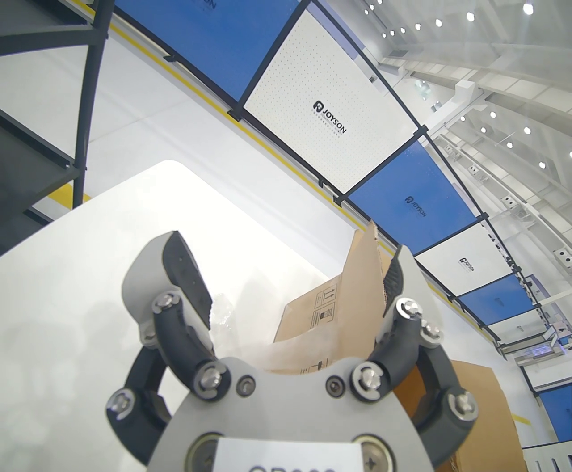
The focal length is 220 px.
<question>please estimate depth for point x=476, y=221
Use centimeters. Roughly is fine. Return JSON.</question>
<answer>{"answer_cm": 266}</answer>
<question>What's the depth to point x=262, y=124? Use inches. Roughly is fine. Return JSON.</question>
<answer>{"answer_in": 85}</answer>
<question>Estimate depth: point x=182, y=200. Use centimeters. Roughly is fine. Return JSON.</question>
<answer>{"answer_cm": 43}</answer>
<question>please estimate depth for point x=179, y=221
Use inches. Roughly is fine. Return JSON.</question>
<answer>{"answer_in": 16}</answer>
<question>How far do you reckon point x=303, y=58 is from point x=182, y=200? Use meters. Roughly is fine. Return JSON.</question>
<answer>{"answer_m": 2.00}</answer>
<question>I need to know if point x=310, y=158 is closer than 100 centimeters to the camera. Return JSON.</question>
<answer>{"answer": false}</answer>
